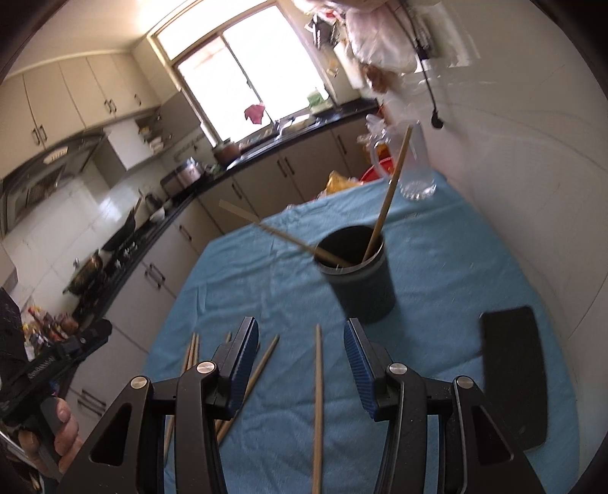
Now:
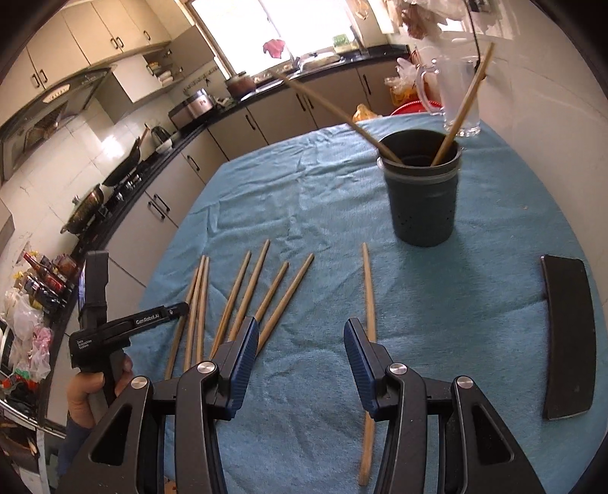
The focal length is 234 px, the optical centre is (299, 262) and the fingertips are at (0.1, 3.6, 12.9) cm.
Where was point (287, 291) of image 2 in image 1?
[258, 365]
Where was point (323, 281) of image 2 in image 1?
[285, 357]
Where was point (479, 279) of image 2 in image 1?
[413, 348]
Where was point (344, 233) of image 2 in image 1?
[303, 315]
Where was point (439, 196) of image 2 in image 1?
[372, 284]
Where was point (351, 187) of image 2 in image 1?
[311, 272]
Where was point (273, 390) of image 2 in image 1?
[249, 440]
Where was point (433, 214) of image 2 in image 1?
[370, 297]
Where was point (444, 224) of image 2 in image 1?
[381, 303]
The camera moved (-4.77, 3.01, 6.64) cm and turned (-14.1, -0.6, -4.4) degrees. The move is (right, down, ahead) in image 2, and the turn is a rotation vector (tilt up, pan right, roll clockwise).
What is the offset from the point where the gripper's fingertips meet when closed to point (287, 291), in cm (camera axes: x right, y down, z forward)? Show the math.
In image 1: (258, 365)
Lens distortion: too large to triangulate
Depth ≈ 25.3 cm
Right of the camera = (x − centre x) × depth / focal length = (287 − 299) × 25.3 / 234 = -1.3 cm
Down from the camera = (y − centre y) × depth / focal length = (291 − 262) × 25.3 / 234 = 3.1 cm
From the fingertips = (right, down, depth) − fingertips = (-1.3, 3.1, 25.3) − (0.1, 3.6, 12.9) = (-1.4, -0.5, 12.4) cm
Between the fingers? no
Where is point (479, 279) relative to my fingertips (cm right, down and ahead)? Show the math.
In image 1: (413, 348)
Lens distortion: too large to triangulate
Depth ≈ 17.4 cm
Right of the camera ≈ 17.2 cm
Down from the camera ≈ 1.6 cm
From the fingertips = (right, down, depth) − fingertips = (17.2, 1.6, 17.4) − (0.1, 3.6, 12.9) = (17.1, -2.0, 4.5) cm
Between the fingers? no
